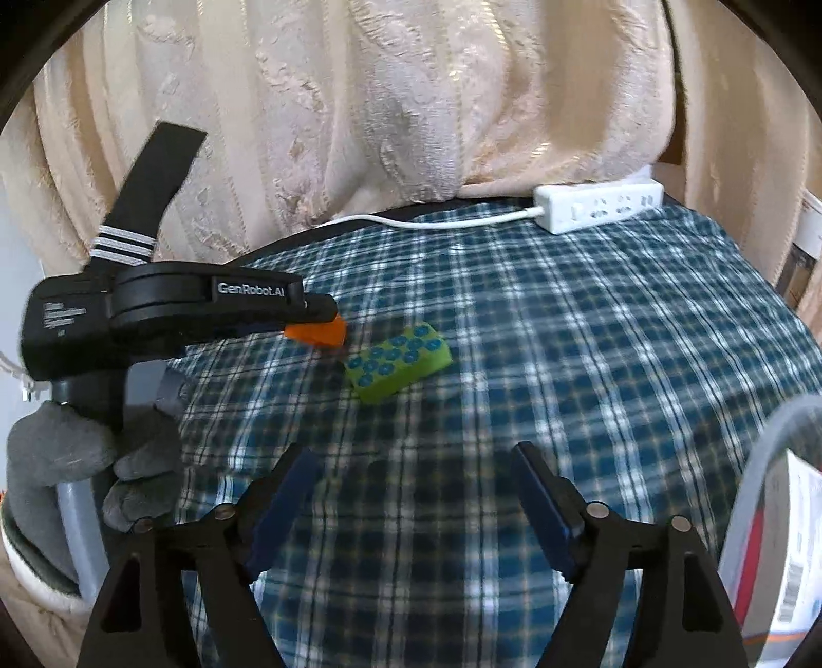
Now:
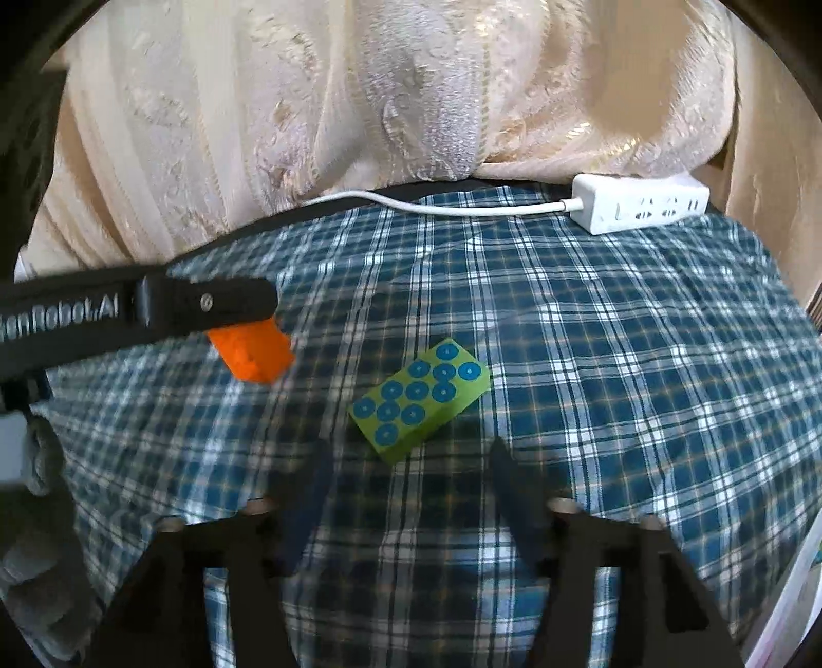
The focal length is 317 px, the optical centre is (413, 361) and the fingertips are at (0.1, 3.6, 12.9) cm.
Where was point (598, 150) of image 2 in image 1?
[555, 164]
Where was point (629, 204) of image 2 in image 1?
[584, 206]
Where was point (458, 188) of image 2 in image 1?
[444, 207]
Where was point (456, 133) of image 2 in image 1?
[439, 163]
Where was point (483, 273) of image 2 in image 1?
[464, 269]
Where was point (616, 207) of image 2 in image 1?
[571, 210]
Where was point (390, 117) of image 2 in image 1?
[386, 152]
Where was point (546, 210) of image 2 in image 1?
[514, 218]
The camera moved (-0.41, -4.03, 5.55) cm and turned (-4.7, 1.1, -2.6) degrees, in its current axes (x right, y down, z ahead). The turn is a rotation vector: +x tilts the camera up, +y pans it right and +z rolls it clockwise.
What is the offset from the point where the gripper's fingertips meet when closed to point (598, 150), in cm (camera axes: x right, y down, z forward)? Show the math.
Match in image 1: (555, 164)
Lens distortion: too large to triangulate
Depth ≈ 18.4 cm
Right of the camera ≈ 15.3 cm
Down from the camera ≈ -17.3 cm
Offset = (right, down, depth) − fingertips = (15.3, -17.3, 18.4) − (0.1, 3.6, 12.9) = (15.2, -20.9, 5.5) cm
Between the fingers? no
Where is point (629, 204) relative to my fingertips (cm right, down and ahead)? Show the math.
Match in image 1: (584, 206)
Lens distortion: too large to triangulate
Depth ≈ 19.2 cm
Right of the camera ≈ 17.8 cm
Down from the camera ≈ -12.9 cm
Offset = (right, down, depth) − fingertips = (17.8, -12.9, 19.2) − (0.1, 3.6, 12.9) = (17.7, -16.5, 6.3) cm
Between the fingers? no
